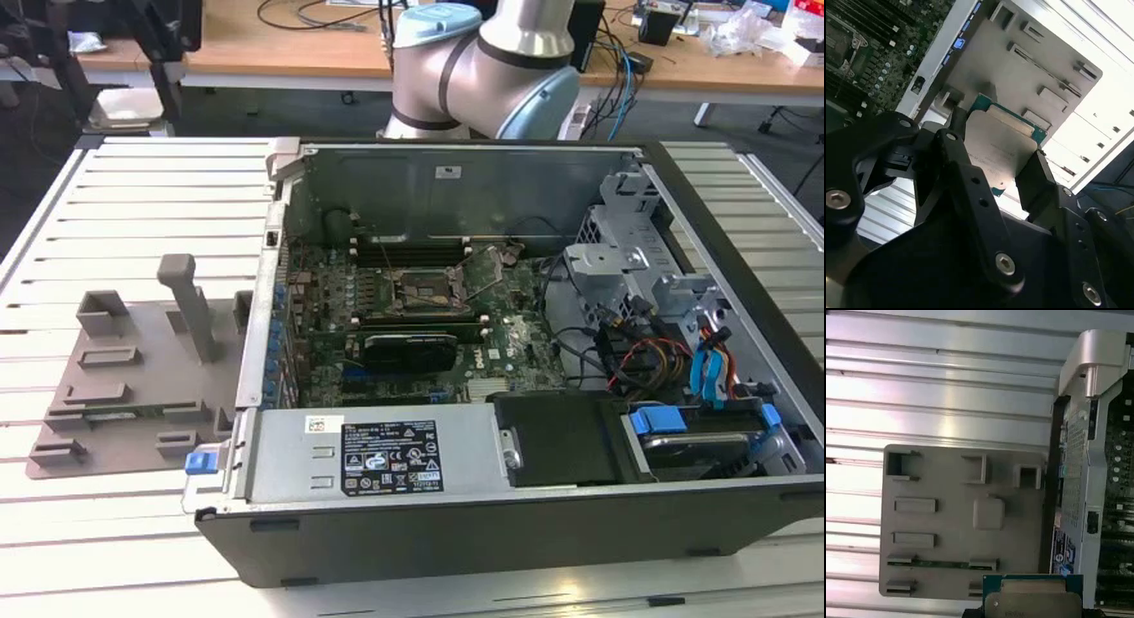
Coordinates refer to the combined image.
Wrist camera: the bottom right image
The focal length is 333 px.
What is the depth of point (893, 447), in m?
0.442
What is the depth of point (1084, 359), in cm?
29.1
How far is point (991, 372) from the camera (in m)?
0.451
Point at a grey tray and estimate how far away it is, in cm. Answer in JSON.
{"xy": [955, 525], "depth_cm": 45.1}
